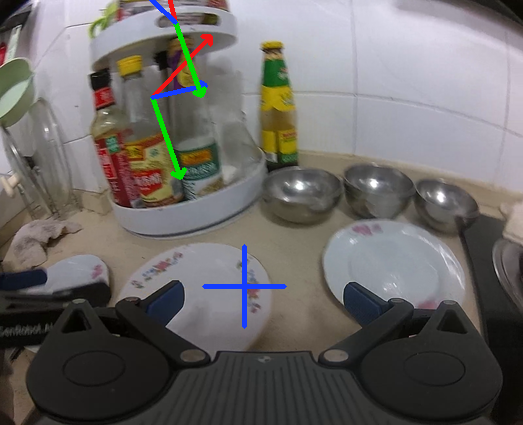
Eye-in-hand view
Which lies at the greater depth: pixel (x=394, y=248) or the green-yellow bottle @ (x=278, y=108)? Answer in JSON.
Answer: {"value": "green-yellow bottle @ (x=278, y=108)"}
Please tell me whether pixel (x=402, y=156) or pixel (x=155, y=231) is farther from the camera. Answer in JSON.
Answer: {"value": "pixel (x=402, y=156)"}
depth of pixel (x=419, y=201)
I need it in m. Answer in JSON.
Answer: {"value_m": 0.294}
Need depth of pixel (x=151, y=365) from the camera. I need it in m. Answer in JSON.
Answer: {"value_m": 0.048}
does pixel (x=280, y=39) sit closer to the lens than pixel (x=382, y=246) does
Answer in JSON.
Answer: {"value": false}
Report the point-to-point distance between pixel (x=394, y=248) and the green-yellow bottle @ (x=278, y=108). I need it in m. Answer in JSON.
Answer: {"value_m": 0.287}
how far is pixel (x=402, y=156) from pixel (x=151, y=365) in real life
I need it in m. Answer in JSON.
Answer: {"value_m": 0.496}
